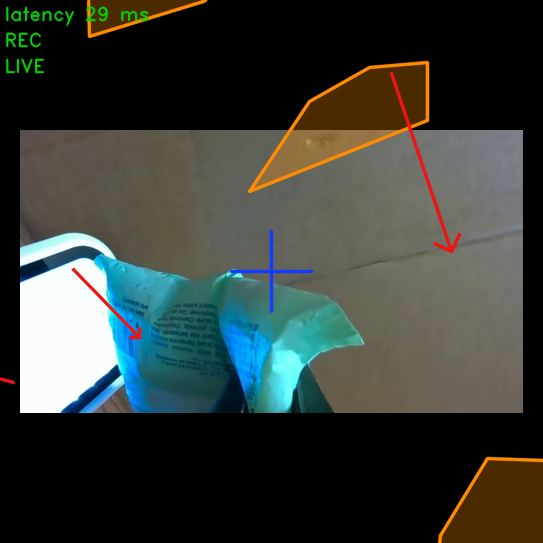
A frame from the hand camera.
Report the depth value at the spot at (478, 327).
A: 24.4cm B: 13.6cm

A: 24.4cm

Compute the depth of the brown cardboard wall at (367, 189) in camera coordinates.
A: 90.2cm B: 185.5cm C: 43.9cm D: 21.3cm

D: 21.3cm

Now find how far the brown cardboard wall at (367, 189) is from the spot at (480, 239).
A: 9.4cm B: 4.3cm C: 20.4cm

A: 9.4cm

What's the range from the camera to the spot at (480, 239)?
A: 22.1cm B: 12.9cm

A: 22.1cm

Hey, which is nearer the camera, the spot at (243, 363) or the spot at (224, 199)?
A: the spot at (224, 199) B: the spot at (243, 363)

B: the spot at (243, 363)

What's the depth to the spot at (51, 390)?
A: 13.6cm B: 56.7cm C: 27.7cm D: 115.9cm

A: 13.6cm

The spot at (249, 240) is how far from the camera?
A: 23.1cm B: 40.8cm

A: 23.1cm

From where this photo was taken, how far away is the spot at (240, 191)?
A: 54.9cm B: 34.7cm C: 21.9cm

C: 21.9cm

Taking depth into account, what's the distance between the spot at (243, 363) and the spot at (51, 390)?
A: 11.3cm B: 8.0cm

A: 11.3cm

